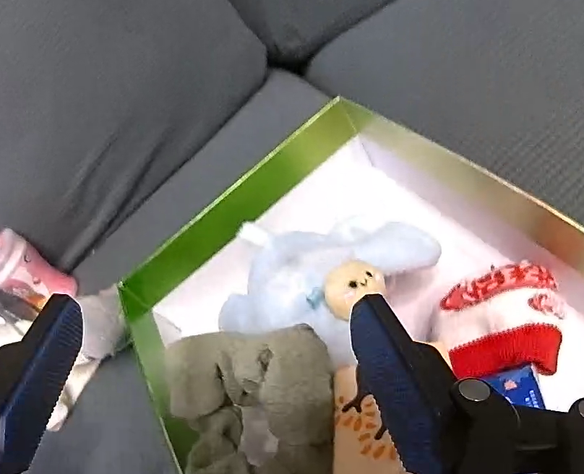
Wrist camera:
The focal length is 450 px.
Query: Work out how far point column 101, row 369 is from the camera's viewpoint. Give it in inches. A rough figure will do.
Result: Around 14in.
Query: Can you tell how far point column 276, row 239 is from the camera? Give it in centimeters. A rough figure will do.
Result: Maybe 25cm.
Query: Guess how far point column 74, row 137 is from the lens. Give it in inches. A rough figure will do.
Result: It's roughly 16in from the lens.
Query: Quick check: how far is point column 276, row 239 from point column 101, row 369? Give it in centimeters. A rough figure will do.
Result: The distance is about 22cm.
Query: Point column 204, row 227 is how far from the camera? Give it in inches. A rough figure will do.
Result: The depth is 11in.
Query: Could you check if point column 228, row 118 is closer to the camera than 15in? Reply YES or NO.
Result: NO
